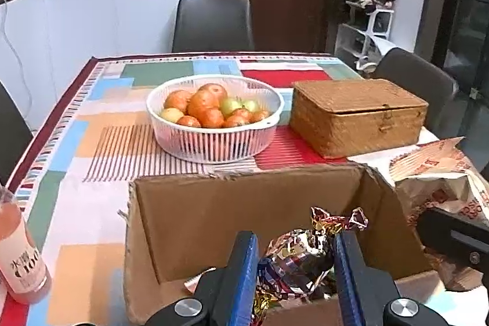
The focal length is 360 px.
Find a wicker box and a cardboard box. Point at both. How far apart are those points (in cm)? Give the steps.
Wicker box: at (343, 119), depth ≈ 61.6 cm
Cardboard box: at (184, 221), depth ≈ 32.6 cm
Gap across the image ≈ 22.5 cm
Depth gap = 61.6 - 32.6 = 29.0 cm
Distance = √(gap across the image² + depth gap²) = √(22.5² + 29.0²) = 36.7 cm
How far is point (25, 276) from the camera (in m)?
0.288
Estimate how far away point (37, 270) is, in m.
0.305
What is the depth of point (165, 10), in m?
1.764
